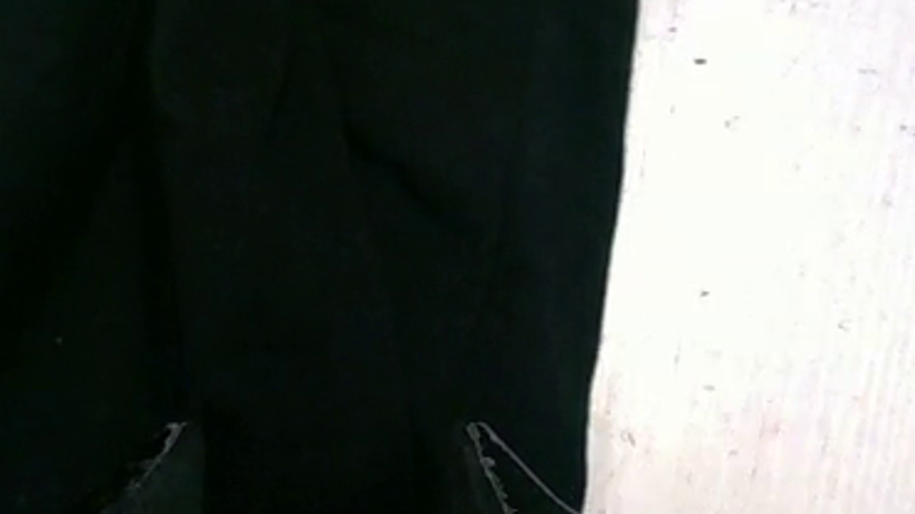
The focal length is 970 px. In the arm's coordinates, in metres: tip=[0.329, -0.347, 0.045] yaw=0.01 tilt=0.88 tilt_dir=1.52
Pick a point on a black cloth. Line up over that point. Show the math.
Black cloth: pixel (97, 63)
Going straight down, the gripper lands at: (327, 428)
Offset right in the image ~ -0.037 m
Offset up in the image ~ 0.059 m
Image right, in the arm's axes = (cos(yaw), sin(yaw)) = (cos(0.01), sin(0.01)) = (1.000, 0.010)
Image up, in the arm's axes = (-sin(yaw), cos(yaw)) = (-0.010, 1.000)
Move = offset right * image right + offset up * image up = -0.037 * (1.000, 0.010) + 0.059 * (-0.010, 1.000) = (-0.038, 0.059) m
Goal = tip + move = (0.329, -0.347) + (-0.038, 0.059) = (0.291, -0.288) m
Length of the move = sqrt((-0.038)**2 + 0.059**2) = 0.070 m
Lined up before moving (within 0.02 m)? 0.070 >= 0.02, so no
